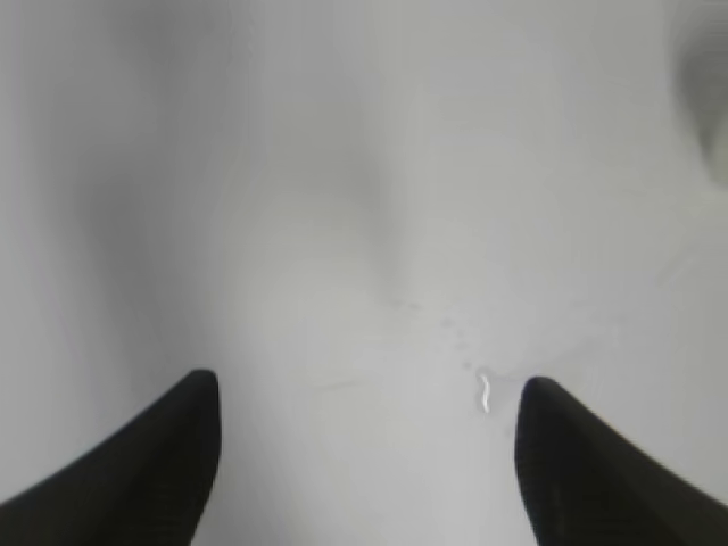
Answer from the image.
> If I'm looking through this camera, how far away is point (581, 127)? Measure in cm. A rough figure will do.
Approximately 27 centimetres.
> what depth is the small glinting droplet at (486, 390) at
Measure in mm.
Approximately 277 millimetres.
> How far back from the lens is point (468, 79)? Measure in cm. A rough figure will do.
Approximately 27 centimetres.
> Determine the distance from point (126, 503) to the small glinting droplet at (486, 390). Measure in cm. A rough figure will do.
Approximately 22 centimetres.
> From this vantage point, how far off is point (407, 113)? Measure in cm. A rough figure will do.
Approximately 27 centimetres.
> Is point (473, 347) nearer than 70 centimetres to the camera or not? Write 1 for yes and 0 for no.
1
